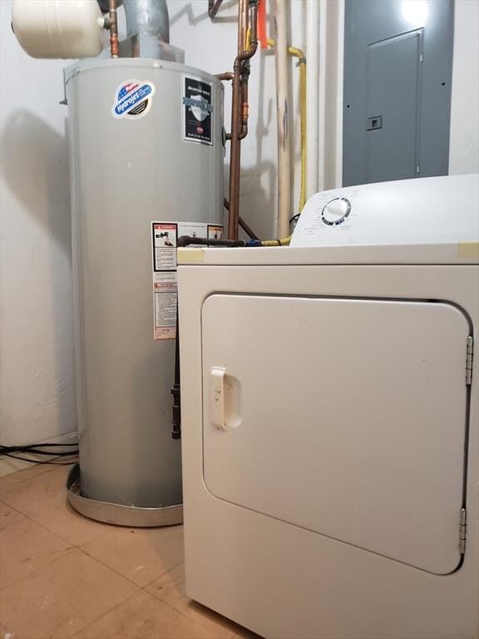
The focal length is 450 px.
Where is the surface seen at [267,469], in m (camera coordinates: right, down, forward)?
(0.06, 0.31, 0.94)

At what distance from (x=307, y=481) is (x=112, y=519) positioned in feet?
2.83

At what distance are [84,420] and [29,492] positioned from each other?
1.39 ft

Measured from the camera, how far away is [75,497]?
153 centimetres

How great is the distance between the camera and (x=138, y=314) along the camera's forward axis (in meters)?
1.42

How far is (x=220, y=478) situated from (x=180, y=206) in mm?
821

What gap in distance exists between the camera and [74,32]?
136 cm

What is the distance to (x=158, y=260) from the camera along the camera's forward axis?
1.39 m

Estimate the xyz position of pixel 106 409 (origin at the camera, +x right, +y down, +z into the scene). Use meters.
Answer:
(-0.44, 0.30, 1.47)

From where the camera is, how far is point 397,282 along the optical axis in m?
0.76

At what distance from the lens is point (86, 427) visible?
1.52 m

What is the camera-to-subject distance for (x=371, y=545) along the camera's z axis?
2.73 ft

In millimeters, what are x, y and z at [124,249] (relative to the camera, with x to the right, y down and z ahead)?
(-357, -218, 1390)

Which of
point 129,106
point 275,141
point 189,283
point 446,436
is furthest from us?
point 275,141

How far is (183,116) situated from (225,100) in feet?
2.02

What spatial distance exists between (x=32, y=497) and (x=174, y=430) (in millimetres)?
702

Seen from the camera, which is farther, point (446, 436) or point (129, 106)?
point (129, 106)

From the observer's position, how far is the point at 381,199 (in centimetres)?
110

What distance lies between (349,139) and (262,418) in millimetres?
1080

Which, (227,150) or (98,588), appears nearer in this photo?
(98,588)

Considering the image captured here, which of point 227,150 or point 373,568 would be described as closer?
point 373,568

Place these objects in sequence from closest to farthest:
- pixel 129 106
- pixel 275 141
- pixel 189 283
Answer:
pixel 189 283
pixel 129 106
pixel 275 141

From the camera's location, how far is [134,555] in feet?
4.33
